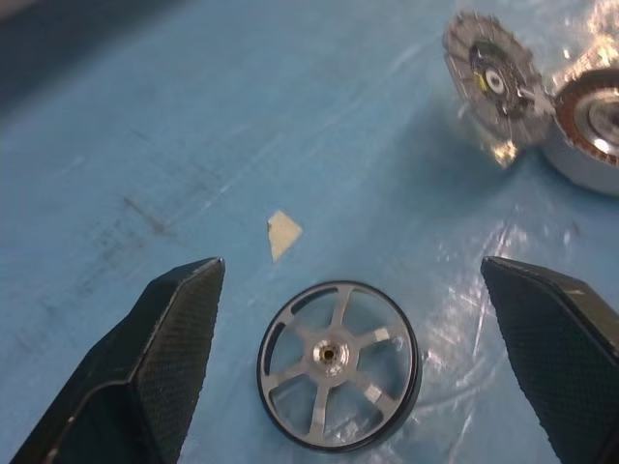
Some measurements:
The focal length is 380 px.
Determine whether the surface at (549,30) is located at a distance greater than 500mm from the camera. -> no
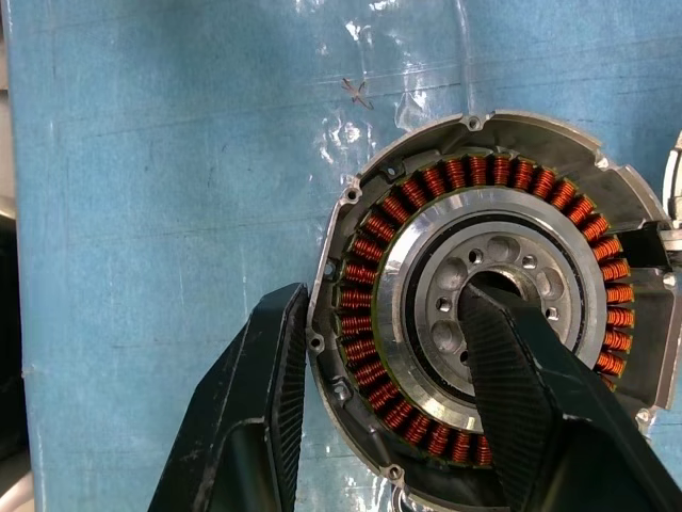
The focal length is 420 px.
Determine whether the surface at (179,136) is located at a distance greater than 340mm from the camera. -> no
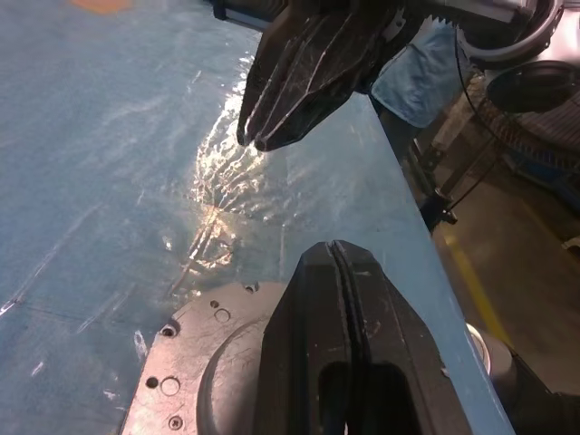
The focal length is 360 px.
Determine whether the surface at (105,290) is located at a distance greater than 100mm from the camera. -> yes
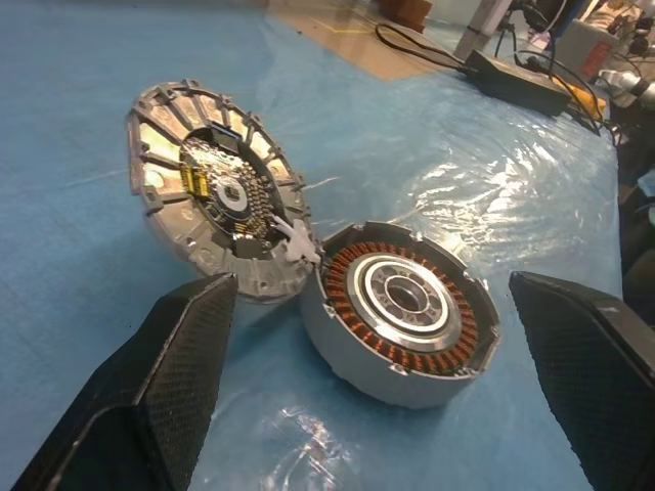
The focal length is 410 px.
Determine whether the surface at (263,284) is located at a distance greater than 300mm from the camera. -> no
